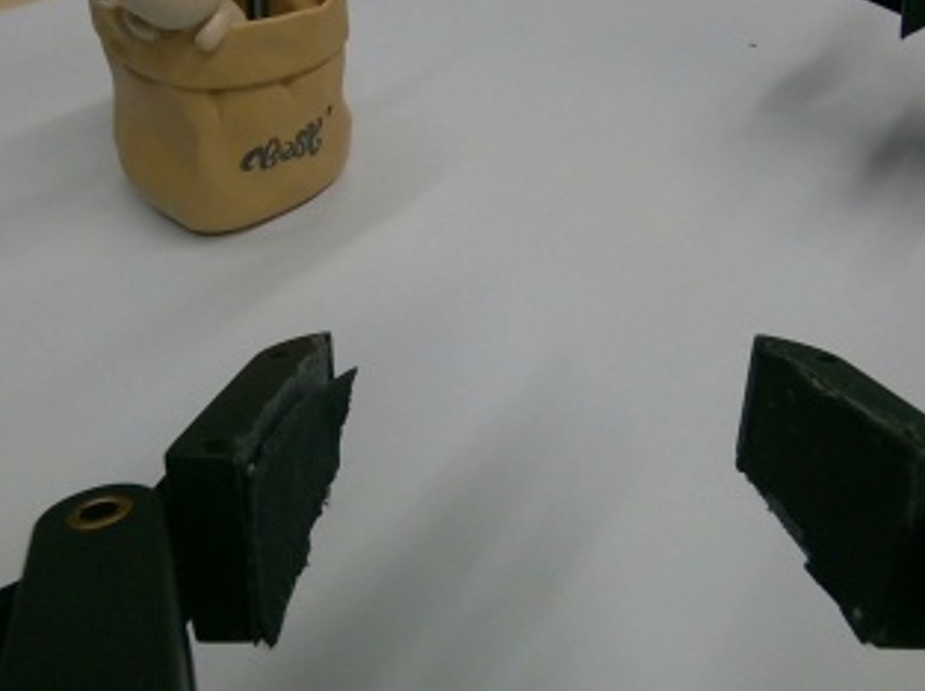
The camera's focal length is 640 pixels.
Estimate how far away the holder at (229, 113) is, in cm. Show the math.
Real size: about 7.7 cm
Edges: (114, 116), (344, 101)
Size in the image = sqrt((344 - 114)^2 + (116 - 101)^2) = 230 px
Depth = focal length * real size / size in the image = 640 * 7.7 / 230 = 21.4 cm
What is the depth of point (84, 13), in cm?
30.5
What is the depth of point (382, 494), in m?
0.19
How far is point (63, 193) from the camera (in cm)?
23.8
